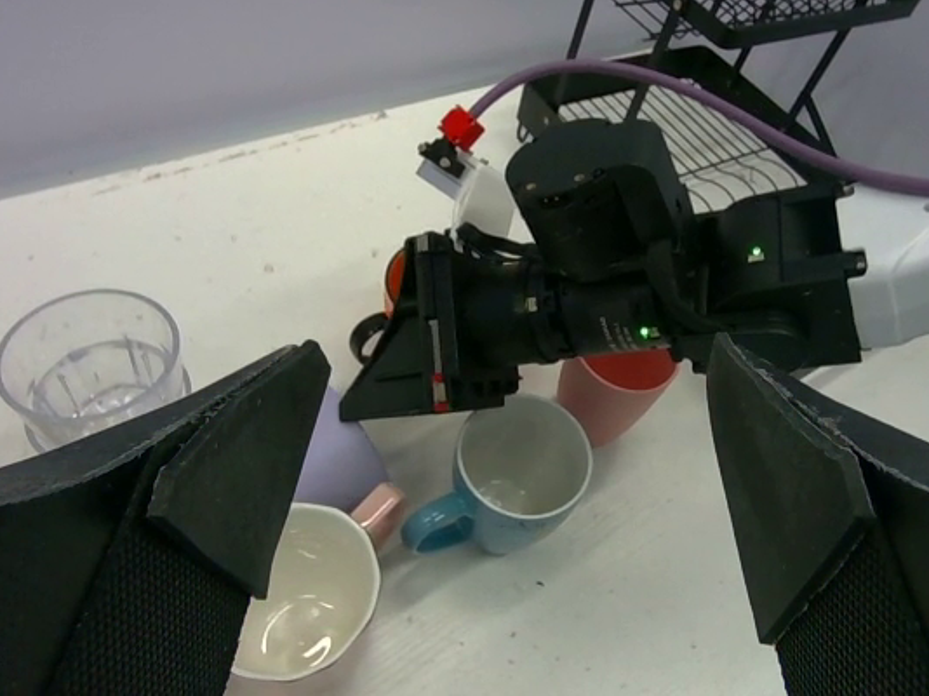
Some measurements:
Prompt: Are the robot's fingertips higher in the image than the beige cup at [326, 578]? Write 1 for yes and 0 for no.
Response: 1

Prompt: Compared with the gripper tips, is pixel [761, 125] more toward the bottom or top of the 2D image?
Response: top

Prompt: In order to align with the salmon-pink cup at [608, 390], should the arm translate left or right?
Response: right

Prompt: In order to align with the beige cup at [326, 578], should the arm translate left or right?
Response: left

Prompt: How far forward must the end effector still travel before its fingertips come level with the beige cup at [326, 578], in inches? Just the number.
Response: 1.9

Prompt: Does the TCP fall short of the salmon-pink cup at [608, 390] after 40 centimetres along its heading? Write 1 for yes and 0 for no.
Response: 0

